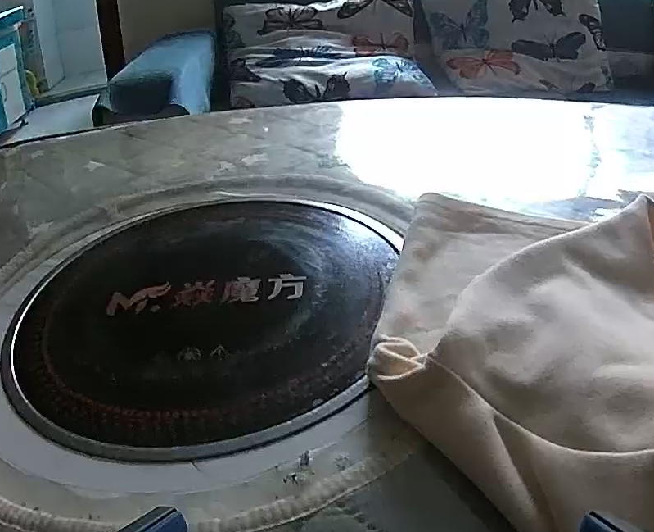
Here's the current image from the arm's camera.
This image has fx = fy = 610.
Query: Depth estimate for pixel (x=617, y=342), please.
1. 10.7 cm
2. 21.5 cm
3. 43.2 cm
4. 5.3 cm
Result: 2
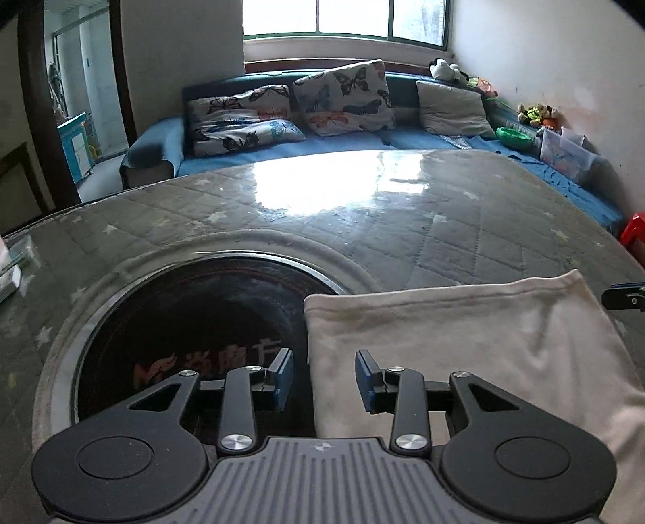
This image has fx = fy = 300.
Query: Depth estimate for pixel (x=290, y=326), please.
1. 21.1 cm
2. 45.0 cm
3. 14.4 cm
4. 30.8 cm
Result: 1
